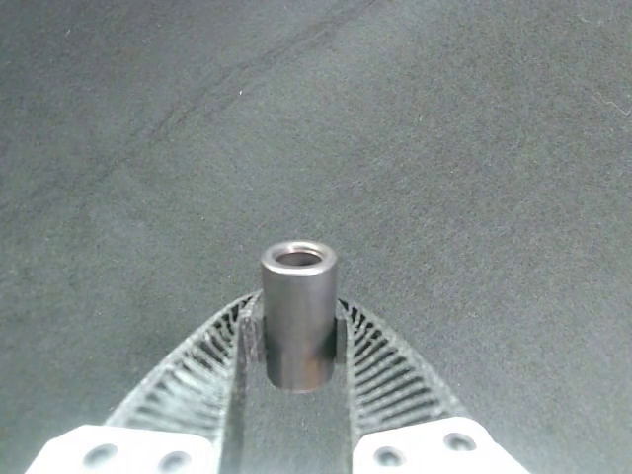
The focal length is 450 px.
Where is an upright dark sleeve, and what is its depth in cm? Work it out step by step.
Position in the image: (298, 327)
Edges: (264, 316), (335, 316)
Apparent size = 335 - 264 = 71 px
Actual size ≈ 1.9 cm
Depth = focal length * actual size / apparent size = 450 * 1.9 / 71 = 12.0 cm
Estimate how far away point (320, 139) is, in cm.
23.9
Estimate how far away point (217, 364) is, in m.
0.10
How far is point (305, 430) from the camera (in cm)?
19.2
